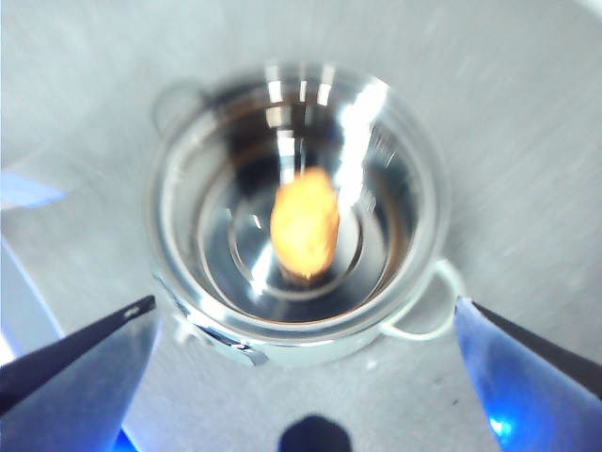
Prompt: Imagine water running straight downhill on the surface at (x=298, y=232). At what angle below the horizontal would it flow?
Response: about 25°

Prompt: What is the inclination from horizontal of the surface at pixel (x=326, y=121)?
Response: about 67°

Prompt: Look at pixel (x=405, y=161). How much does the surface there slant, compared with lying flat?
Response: about 60°

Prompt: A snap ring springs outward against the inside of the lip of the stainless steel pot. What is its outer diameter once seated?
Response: about 22 cm

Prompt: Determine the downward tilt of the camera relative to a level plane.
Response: about 69°

